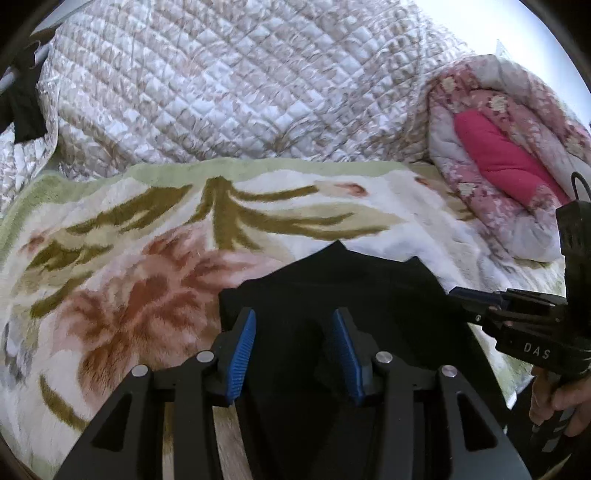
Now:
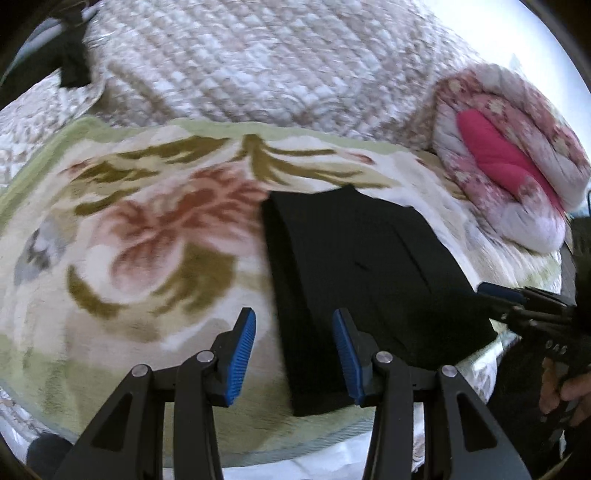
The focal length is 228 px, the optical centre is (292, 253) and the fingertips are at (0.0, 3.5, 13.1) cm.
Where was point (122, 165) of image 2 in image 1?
[72, 244]
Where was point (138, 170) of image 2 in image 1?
[89, 248]
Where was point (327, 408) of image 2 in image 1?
out of view
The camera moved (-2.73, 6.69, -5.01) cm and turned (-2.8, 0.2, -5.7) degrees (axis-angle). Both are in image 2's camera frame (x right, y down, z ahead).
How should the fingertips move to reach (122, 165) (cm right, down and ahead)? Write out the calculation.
Same point in image 1: (72, 244)
Lens distortion: too large to triangulate
Depth by eye ≈ 20.8 cm
Right of the camera ≈ -20.9 cm
Down from the camera ≈ -10.8 cm
Offset = (right, down, depth) - fingertips = (-20.9, -10.8, 20.8) - (0.0, 3.5, 13.1) = (-20.9, -14.3, 7.7) cm
Between the fingers? no
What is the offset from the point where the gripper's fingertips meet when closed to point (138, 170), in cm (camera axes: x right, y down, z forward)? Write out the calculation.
Same point in image 1: (89, 248)
Lens distortion: too large to triangulate
Depth by eye ≈ 22.2 cm
Right of the camera ≈ -19.1 cm
Down from the camera ≈ -10.3 cm
Offset = (right, down, depth) - fingertips = (-19.1, -10.3, 22.2) - (0.0, 3.5, 13.1) = (-19.1, -13.8, 9.1) cm
Between the fingers? no
